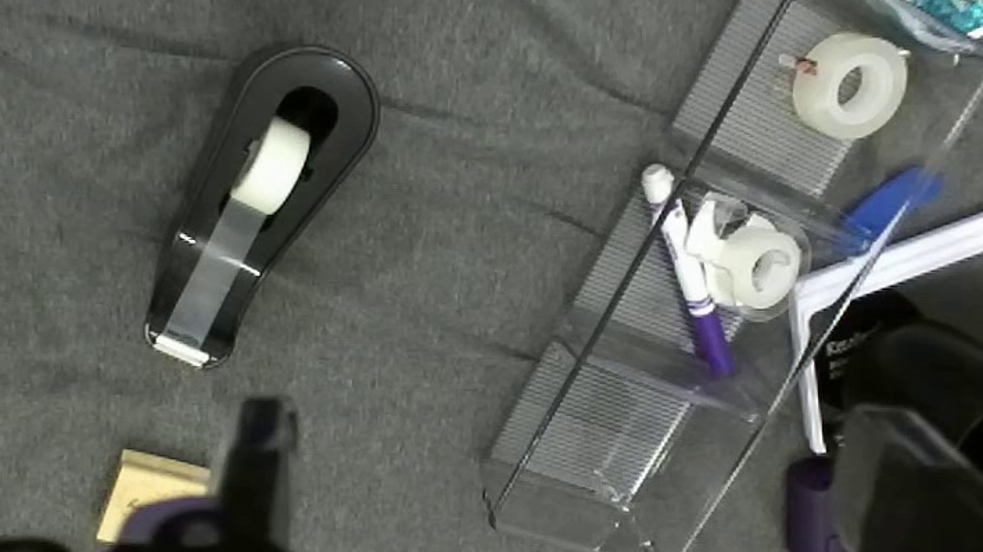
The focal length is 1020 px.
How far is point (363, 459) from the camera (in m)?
0.616
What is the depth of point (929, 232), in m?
0.614
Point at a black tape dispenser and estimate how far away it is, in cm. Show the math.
Position in the image: (296, 128)
Endpoints: (186, 361), (331, 50)
Size in pixels = √((331 - 186)² + (361 - 50)²) = 343 px
True size ≈ 16.2 cm
Depth = focal length · true size / size in pixels = 1020 · 16.2 / 343 = 48.2 cm
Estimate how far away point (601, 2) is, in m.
0.522
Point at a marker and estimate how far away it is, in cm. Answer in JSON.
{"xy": [659, 180], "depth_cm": 56.9}
